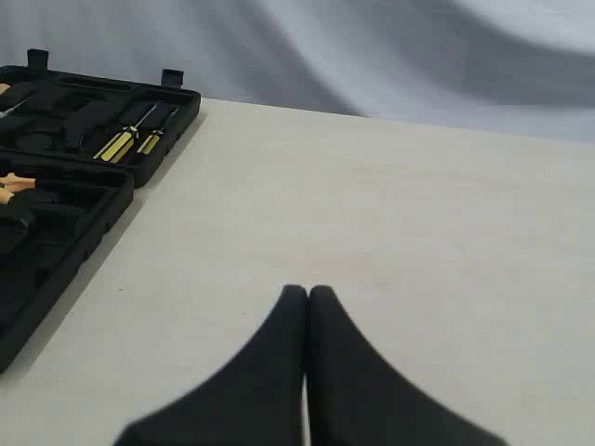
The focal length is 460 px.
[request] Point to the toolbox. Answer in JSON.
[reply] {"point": [101, 218]}
